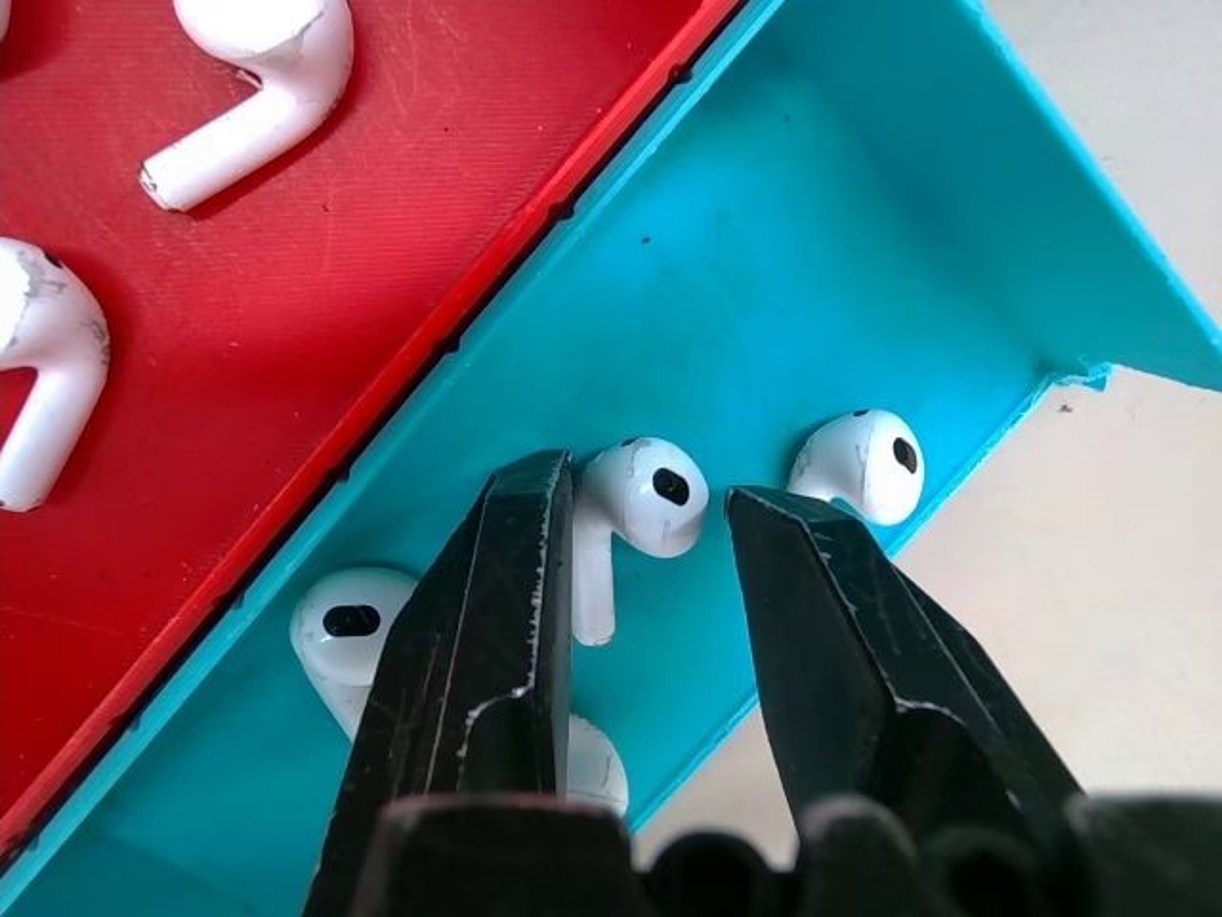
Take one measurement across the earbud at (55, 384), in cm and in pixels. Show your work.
Physical span ≈ 2.7 cm
Opposite edges: (55, 258), (55, 480)
Apparent span = 480 - 258 = 222 px
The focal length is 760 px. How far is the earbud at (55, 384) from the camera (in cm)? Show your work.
Depth = focal length · physical span / apparent span = 760 · 2.7 / 222 = 9.2 cm
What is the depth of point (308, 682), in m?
0.106
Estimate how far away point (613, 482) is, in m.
0.096
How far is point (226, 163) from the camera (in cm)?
8.9
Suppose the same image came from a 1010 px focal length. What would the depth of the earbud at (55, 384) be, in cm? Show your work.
Depth = focal length · physical span / apparent span = 1010 · 2.7 / 222 = 12.3 cm
